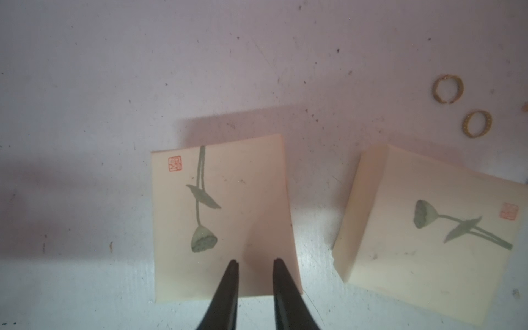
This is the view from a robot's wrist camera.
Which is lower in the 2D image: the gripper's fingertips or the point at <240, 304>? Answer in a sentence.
In the 2D image, the point at <240, 304> appears lower than the gripper's fingertips.

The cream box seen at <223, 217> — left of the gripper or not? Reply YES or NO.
YES

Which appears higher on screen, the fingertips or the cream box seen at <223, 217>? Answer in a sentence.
In the image, the cream box seen at <223, 217> appears higher than the fingertips.

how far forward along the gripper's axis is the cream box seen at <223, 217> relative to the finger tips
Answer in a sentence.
Counting only the direction the gripper points, the cream box seen at <223, 217> is ahead of the jaw tips by 2.5 cm.

